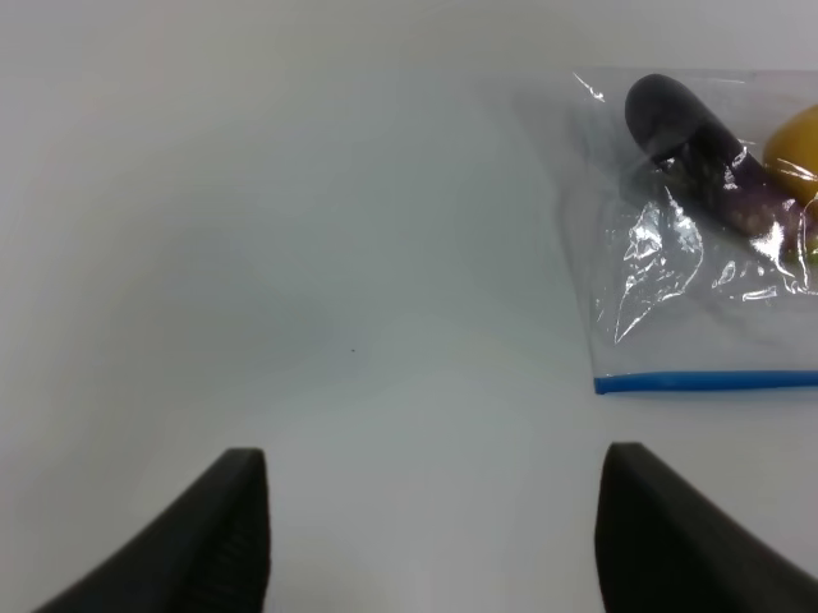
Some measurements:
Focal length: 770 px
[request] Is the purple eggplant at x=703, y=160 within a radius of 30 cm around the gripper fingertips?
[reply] no
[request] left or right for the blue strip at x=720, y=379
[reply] right
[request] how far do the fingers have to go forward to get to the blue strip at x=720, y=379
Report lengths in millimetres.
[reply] approx. 244 mm
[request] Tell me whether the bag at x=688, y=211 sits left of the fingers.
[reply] no
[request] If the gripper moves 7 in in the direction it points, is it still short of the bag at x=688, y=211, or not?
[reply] yes
